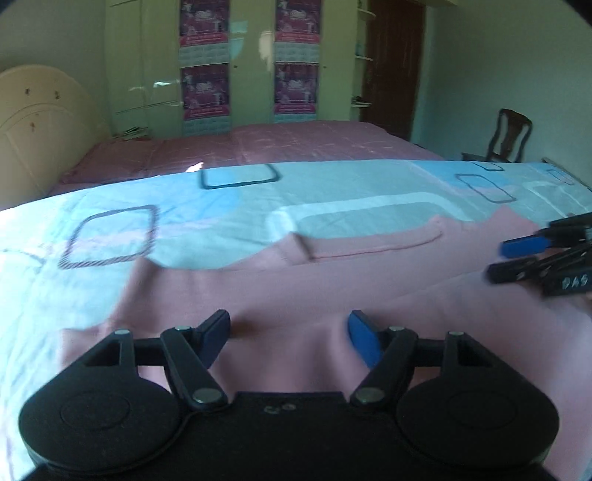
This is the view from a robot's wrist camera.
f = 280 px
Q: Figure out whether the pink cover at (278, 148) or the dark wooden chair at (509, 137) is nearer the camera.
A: The pink cover.
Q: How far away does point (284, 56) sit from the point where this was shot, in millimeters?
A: 1734 mm.
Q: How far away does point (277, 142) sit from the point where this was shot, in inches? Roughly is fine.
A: 48 in.
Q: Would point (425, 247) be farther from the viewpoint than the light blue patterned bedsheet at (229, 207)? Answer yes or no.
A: No.
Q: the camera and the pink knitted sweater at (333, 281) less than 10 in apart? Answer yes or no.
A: Yes.
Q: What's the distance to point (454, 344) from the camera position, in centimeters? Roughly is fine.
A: 8 cm.
